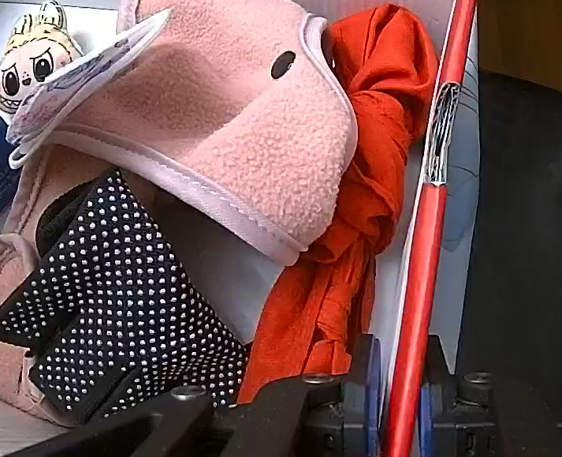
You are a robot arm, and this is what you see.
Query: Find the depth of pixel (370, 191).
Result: roughly 20.1 centimetres
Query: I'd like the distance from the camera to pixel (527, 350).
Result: roughly 53.1 centimetres
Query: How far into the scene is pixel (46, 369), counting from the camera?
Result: roughly 18.8 centimetres
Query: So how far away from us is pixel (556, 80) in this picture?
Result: roughly 109.1 centimetres
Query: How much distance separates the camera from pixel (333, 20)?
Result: roughly 26.1 centimetres
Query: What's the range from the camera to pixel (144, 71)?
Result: roughly 21.1 centimetres
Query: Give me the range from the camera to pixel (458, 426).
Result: roughly 8.9 centimetres
